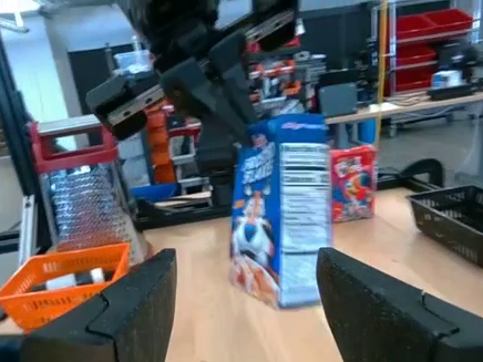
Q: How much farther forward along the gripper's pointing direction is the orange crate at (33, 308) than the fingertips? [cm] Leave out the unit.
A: 26.3
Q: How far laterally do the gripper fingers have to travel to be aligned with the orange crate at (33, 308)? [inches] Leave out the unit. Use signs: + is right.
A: -8.9
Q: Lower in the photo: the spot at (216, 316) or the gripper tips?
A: the spot at (216, 316)
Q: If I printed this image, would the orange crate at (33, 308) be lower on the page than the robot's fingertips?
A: yes
